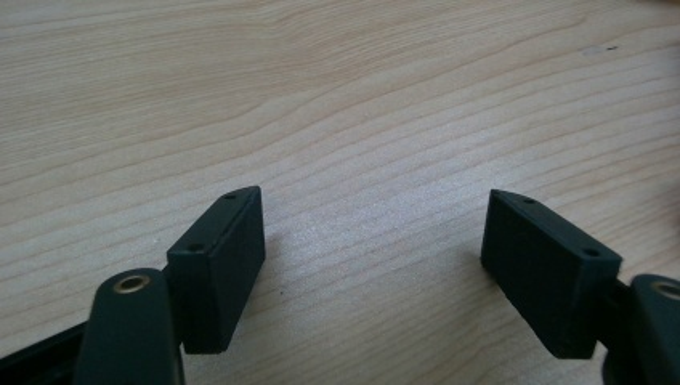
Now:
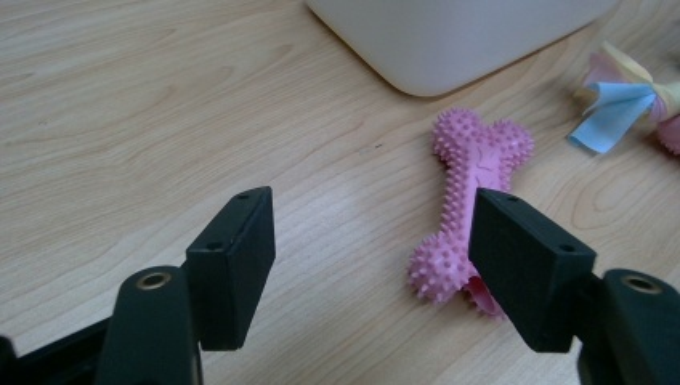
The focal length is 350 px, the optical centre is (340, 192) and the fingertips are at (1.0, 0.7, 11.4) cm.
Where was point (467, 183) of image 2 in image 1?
out of view
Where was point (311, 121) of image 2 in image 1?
[513, 8]
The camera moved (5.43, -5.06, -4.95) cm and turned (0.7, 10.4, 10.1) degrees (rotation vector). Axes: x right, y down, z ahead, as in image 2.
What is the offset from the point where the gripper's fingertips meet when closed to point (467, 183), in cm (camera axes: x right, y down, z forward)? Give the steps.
In image 1: out of view, so can't triangulate
Depth ≈ 17.8 cm
Right of the camera = (x − centre x) × depth / focal length = (467 − 340) × 17.8 / 350 = 6.5 cm
Down from the camera = (y − centre y) × depth / focal length = (183 − 192) × 17.8 / 350 = -0.5 cm
From the fingertips = (right, down, depth) − fingertips = (6.5, -0.5, 17.8) − (1.0, 0.7, 11.4) = (5.5, -1.2, 6.4) cm
Is that point where the fingertips would close? no
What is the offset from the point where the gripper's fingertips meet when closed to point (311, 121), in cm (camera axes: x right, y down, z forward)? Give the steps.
In image 1: (513, 8)
Lens distortion: small
Without the rotation = (513, 8) rotated by (-0.7, -10.4, -10.1) degrees = (408, 4)
Shift in y = 4 − 121 = -117 px
Pixels from centre = 4 − 192 = -188 px
Depth = (focal length × move down − pixels from centre × move ahead) / shift = (350 × (-5.06) − (-188) × (-4.95)) / (-117) = (-1771 − 930.6) / (-117) = -2701.6 / (-117) = 23.1 cm
Right of the camera = (x − centre x) × depth / focal length = (311 − 340) × 23.1 / 350 = -1.9 cm
Down from the camera = (y − centre y) × depth / focal length = (121 − 192) × 23.1 / 350 = -4.7 cm
From the fingertips = (right, down, depth) − fingertips = (-1.9, -4.7, 23.1) − (1.0, 0.7, 11.4) = (-2.9, -5.4, 11.7) cm
Is that point where the fingertips would close? no
